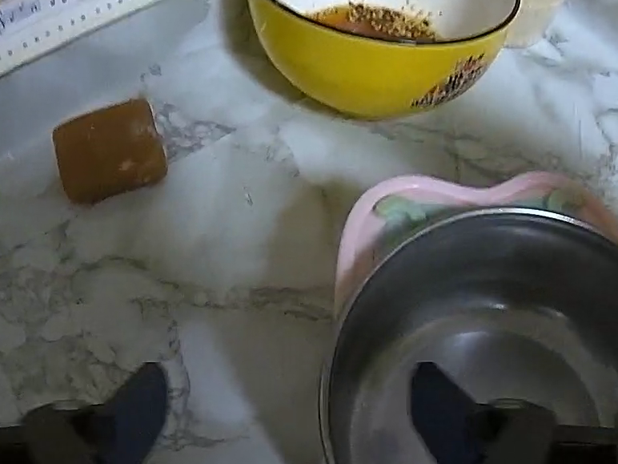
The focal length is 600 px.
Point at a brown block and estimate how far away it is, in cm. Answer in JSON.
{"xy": [110, 149], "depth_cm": 26.3}
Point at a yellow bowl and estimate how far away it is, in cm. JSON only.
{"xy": [380, 17], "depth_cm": 31.7}
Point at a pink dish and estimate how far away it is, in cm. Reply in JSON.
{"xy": [456, 195], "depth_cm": 18.3}
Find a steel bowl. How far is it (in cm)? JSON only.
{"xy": [512, 329], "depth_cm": 18.3}
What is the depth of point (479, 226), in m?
0.176
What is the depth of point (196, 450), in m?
0.201
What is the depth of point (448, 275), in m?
0.180
